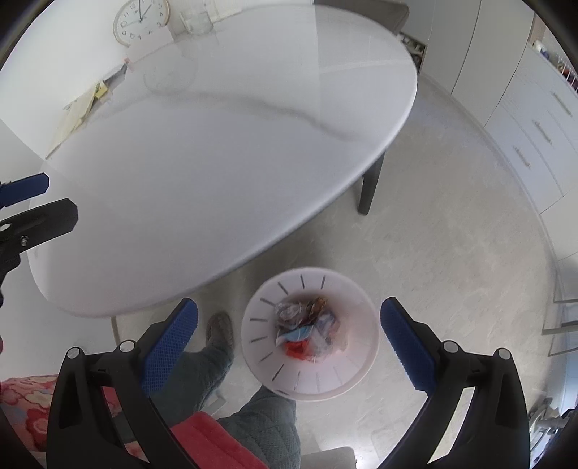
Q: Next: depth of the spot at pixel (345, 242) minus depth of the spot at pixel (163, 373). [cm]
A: 89.2 centimeters
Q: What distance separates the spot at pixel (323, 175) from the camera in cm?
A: 20.7 centimeters
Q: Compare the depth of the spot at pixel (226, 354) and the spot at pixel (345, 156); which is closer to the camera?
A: the spot at pixel (345, 156)
